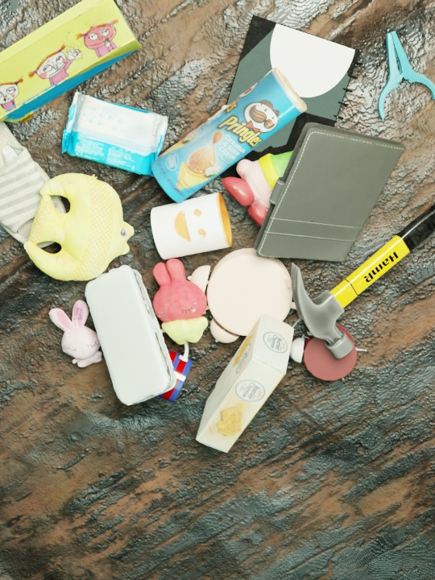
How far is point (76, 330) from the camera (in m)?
1.161
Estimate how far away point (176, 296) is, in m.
1.100
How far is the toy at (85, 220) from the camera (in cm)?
111.4
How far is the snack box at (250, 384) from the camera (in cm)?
113.3
